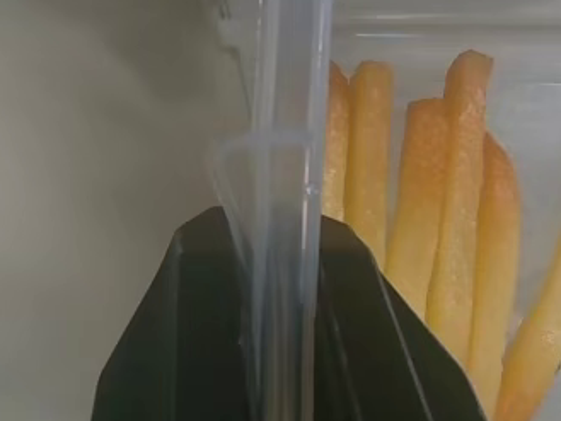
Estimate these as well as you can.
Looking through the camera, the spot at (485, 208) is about 118 mm away.
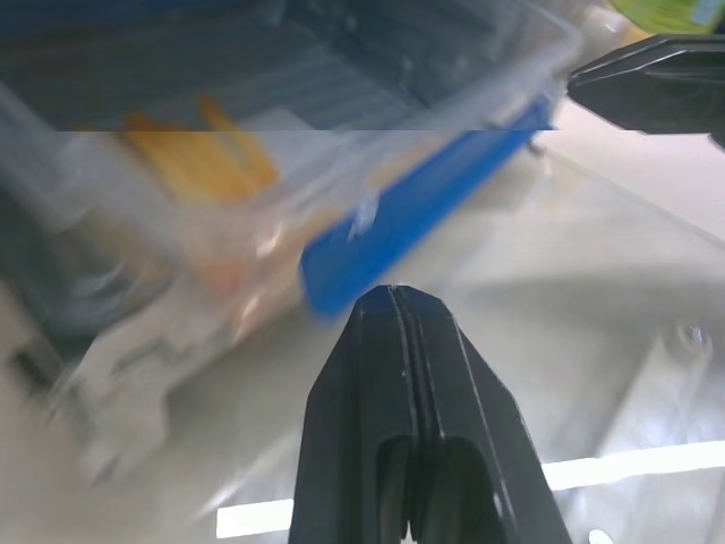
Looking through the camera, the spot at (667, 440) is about 162 mm away.
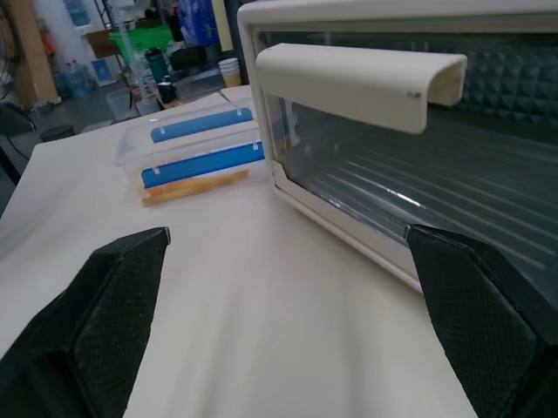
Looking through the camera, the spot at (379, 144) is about 360 mm away.
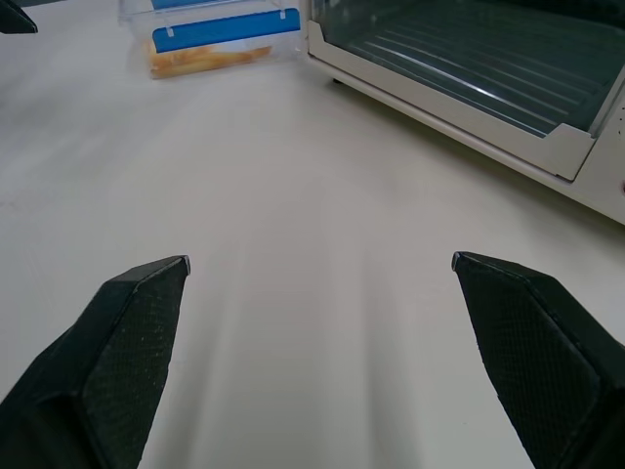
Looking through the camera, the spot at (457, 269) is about 101 mm away.
